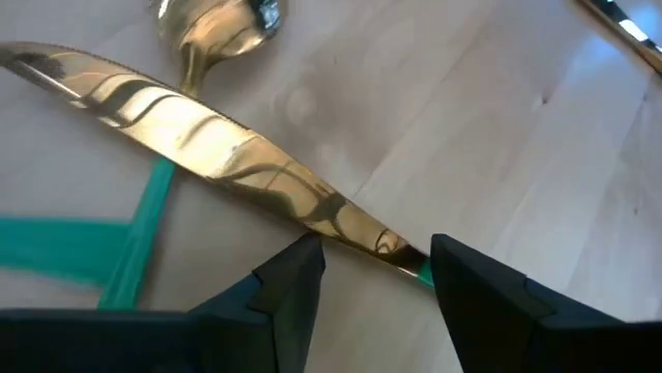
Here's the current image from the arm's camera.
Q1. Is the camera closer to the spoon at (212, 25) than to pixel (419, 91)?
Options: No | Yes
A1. Yes

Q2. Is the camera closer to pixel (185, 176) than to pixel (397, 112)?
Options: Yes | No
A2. Yes

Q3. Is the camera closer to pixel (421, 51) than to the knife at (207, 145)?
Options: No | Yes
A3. No

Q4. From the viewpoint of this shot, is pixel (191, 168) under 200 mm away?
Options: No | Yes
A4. Yes

